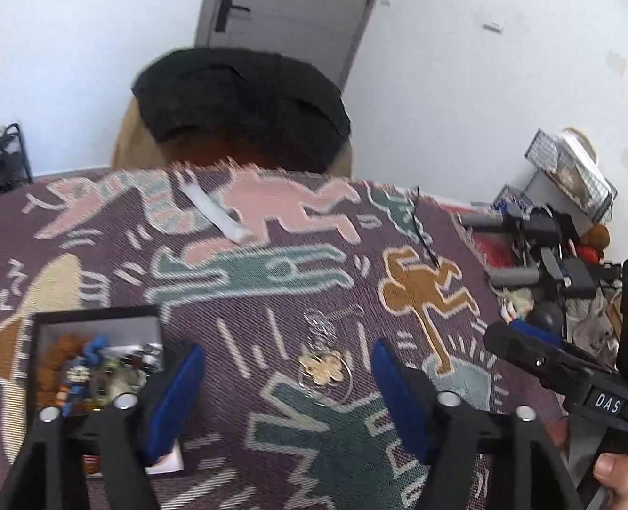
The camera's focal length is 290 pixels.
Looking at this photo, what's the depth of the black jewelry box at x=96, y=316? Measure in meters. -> The black jewelry box at x=96, y=316 has a depth from the camera of 0.158 meters.
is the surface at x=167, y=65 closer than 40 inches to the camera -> Yes.
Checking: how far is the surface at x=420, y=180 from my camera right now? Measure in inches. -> In this image, the depth of the surface at x=420, y=180 is roughly 45.0 inches.
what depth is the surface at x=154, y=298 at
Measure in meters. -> From where the picture was taken, the surface at x=154, y=298 is about 0.240 meters away.
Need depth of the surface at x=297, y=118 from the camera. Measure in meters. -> From the lens, the surface at x=297, y=118 is about 0.550 meters away.
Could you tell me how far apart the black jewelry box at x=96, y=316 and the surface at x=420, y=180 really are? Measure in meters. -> In the real scene, the black jewelry box at x=96, y=316 and the surface at x=420, y=180 are separated by 1.210 meters, point to point.
